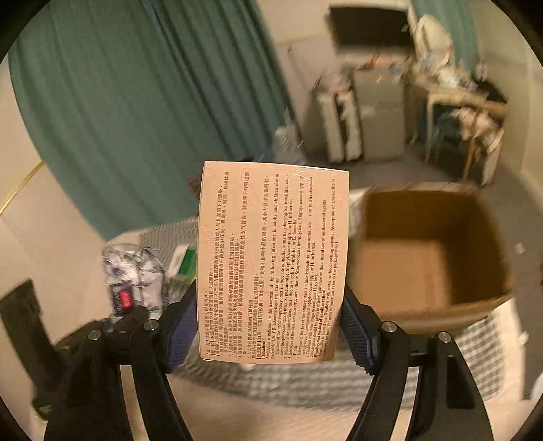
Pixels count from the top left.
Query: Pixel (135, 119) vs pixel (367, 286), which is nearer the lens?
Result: pixel (367, 286)
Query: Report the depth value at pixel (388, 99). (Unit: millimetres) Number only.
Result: 1252
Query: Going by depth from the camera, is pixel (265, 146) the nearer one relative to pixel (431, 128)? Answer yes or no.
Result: no
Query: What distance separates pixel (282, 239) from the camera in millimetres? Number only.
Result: 95
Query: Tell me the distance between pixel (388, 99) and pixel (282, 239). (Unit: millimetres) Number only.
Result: 1739
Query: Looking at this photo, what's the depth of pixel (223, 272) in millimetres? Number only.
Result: 93
